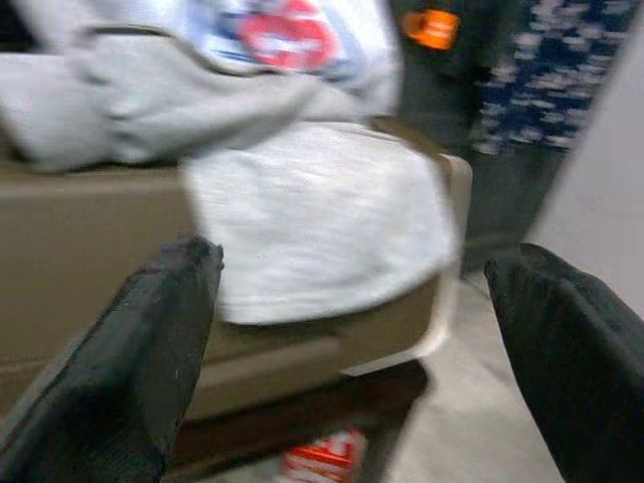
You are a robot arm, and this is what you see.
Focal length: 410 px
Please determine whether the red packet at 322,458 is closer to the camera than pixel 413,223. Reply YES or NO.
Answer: NO
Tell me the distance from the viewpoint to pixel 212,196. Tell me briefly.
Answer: From the lens, pixel 212,196 is about 0.299 metres away.
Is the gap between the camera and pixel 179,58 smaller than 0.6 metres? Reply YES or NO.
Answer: YES
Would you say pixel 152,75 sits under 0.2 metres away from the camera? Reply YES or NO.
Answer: NO
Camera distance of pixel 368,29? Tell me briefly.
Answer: From the viewpoint of this photo, pixel 368,29 is 0.461 metres away.
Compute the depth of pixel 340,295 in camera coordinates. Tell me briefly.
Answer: The camera sees pixel 340,295 at a depth of 0.330 metres.
